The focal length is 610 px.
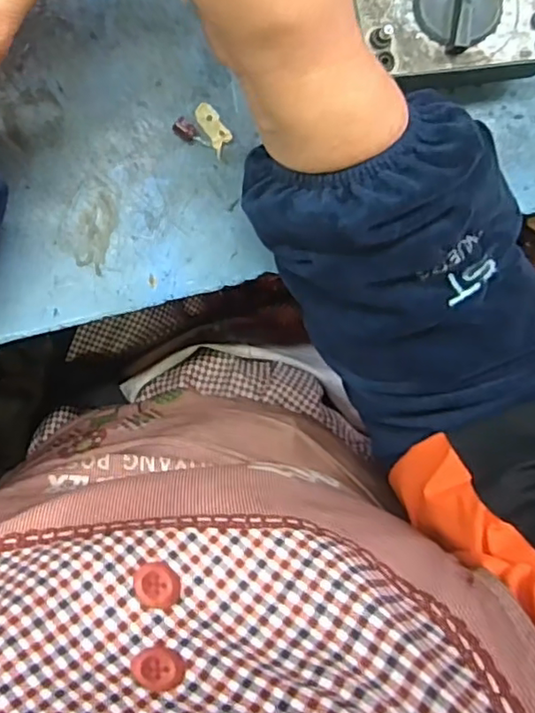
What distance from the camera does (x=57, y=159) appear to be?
33.0 cm

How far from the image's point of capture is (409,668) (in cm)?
22.0

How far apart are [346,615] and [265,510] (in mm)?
52

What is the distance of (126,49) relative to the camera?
1.088ft

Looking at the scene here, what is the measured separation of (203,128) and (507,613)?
0.869 feet

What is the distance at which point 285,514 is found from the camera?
0.889ft

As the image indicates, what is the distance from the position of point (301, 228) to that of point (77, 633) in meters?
0.179

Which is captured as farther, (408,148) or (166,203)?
(166,203)

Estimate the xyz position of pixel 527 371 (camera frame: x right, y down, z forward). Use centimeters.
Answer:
(12.1, 0.2, 33.3)

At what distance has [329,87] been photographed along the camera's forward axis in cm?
23.5

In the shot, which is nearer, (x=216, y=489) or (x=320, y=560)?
(x=320, y=560)

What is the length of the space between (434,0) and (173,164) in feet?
0.543

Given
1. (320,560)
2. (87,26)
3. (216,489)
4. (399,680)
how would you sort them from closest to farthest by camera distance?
(399,680) < (320,560) < (216,489) < (87,26)

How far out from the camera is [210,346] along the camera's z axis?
1.665ft

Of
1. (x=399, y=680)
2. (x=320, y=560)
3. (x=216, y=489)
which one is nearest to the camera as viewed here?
(x=399, y=680)

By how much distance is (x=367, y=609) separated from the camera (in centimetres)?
23.5

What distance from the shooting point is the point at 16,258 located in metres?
0.331

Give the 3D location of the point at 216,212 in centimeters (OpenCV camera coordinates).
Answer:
(-3.2, -8.6, 35.0)

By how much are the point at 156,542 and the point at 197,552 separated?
16mm

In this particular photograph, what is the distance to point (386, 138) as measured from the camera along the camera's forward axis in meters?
0.258

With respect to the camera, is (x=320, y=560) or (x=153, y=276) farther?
(x=153, y=276)

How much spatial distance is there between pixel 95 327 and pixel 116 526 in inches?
14.30

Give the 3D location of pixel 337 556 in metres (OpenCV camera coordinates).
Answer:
(0.022, 0.070, 0.252)
